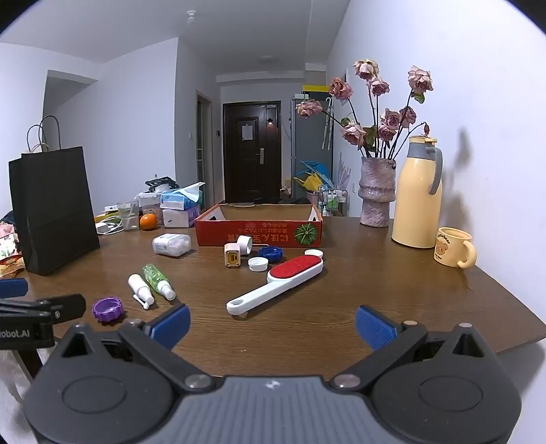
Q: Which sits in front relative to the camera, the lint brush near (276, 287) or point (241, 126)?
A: Pretty sure it's the lint brush near (276, 287).
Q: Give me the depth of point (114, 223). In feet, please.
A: Around 2.9 feet.
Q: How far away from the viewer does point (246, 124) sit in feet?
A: That's 15.3 feet.
